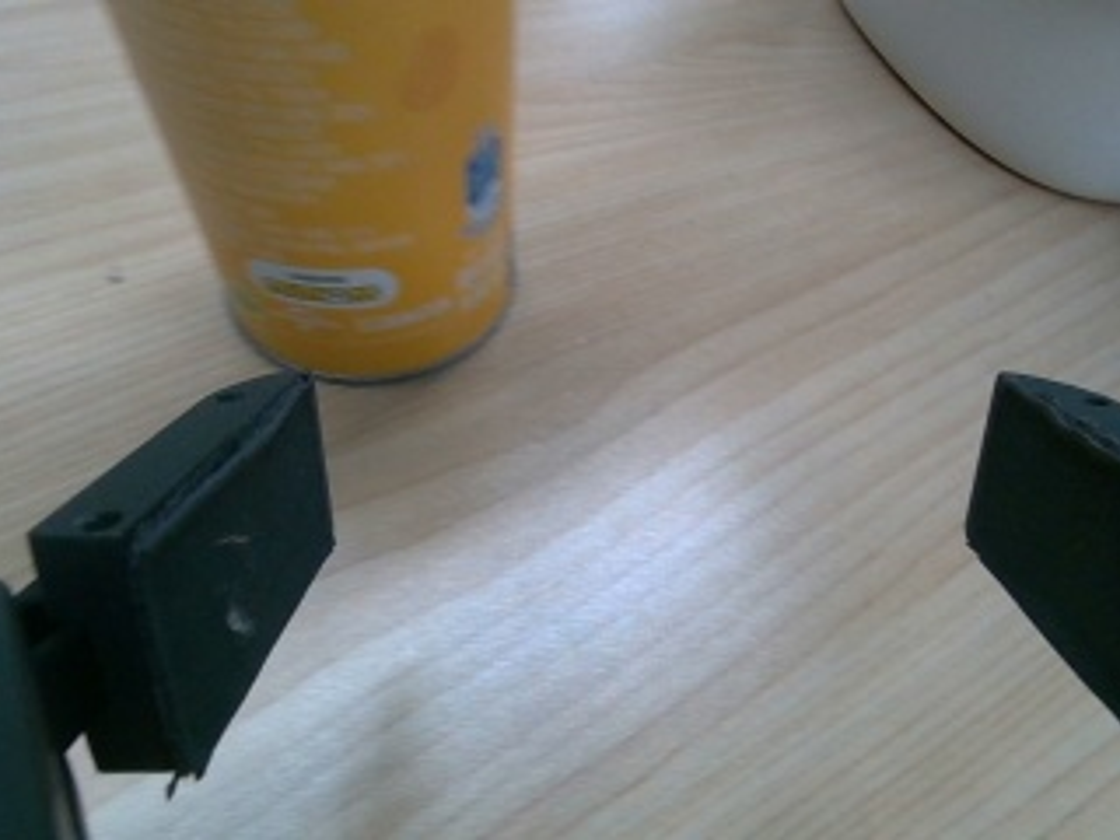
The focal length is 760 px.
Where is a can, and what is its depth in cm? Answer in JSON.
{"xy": [330, 103], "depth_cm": 11.5}
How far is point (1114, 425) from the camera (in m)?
0.081
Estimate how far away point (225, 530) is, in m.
0.075
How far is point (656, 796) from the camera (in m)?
0.129
